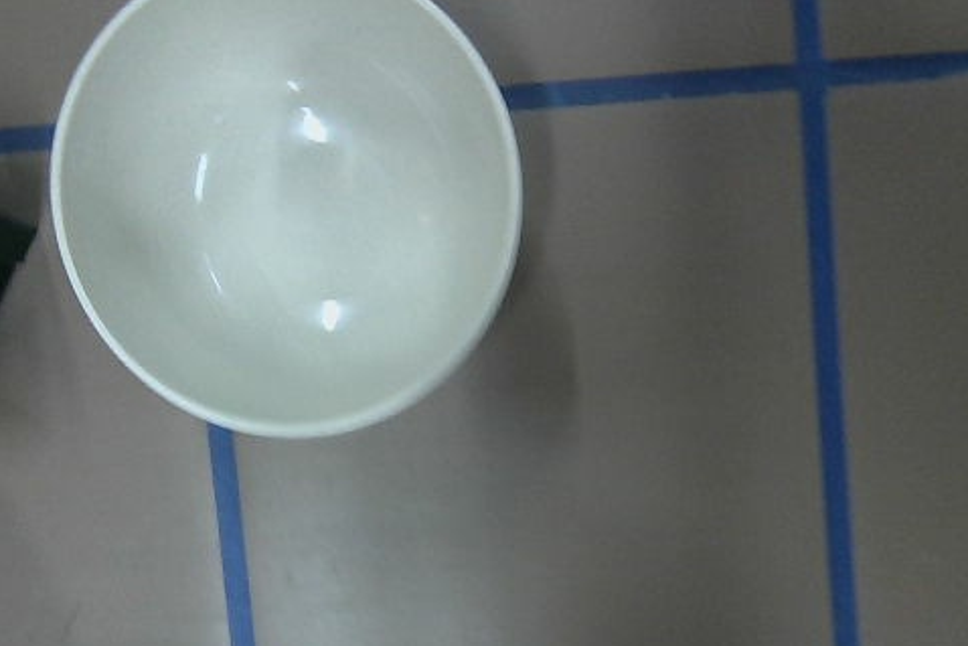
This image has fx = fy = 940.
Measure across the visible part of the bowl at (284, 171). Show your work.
Real size ≈ 15.4 cm
Edge pixels: (51, 191), (519, 191)
Size in pixels = 519 − 51 = 468 px
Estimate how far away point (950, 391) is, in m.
0.36
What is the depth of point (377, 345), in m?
0.35
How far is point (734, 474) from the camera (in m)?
0.37
